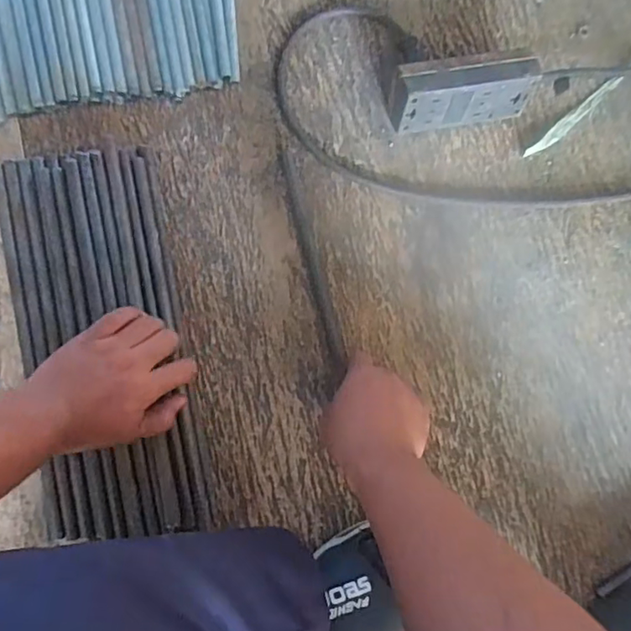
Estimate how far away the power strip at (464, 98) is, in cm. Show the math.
Edge pixels: (388, 99), (541, 75)
True size: about 15.2 cm
Size in the image = sqrt((541 - 388)^2 + (99 - 75)^2) = 155 px
Focal length: about 560 px
Depth = focal length * true size / size in the image = 560 * 15.2 / 155 = 54.9 cm
